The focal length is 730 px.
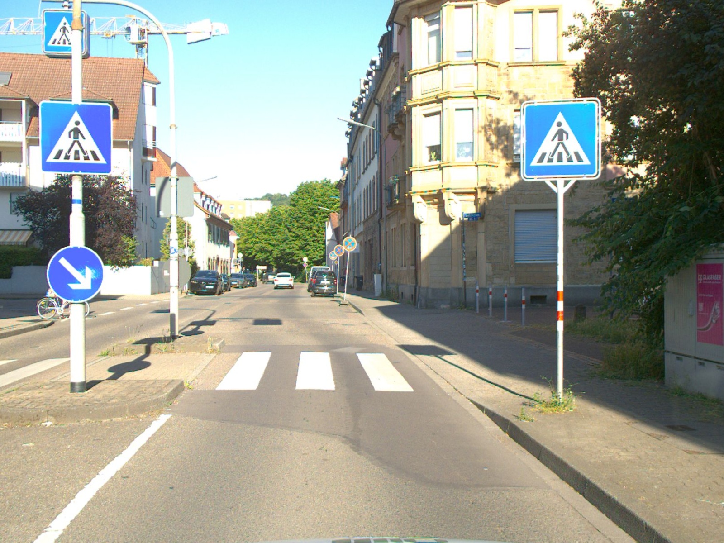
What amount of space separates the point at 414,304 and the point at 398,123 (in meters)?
7.51

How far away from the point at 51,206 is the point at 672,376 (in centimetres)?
3911

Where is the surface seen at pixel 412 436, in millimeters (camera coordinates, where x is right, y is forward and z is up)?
(469, 6903, -1482)

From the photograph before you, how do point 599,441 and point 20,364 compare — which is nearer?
point 599,441

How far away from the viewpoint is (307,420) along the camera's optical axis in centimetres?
743

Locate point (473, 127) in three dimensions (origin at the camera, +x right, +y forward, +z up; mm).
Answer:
(3909, 25611, 4807)

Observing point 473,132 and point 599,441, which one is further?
point 473,132

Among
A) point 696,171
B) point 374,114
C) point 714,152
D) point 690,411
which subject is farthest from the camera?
point 374,114

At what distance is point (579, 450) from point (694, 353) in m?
3.32

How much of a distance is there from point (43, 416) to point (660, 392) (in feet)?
22.1

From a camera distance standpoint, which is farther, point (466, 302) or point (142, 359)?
point (466, 302)

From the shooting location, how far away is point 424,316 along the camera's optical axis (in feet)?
74.5

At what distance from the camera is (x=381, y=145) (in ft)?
137

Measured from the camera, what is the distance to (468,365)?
11.7 meters

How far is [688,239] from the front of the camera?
854 centimetres

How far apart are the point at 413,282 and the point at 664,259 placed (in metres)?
21.7

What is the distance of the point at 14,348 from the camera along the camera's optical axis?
15605 millimetres

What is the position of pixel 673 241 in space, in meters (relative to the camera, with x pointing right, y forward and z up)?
(3.55, 8.39, 0.33)

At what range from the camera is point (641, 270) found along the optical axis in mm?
8696

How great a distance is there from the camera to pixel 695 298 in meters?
8.45

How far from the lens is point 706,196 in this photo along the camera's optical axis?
8998 mm

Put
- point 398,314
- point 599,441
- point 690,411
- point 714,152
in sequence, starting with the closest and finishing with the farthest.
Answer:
point 599,441, point 690,411, point 714,152, point 398,314

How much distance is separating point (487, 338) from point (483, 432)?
848cm
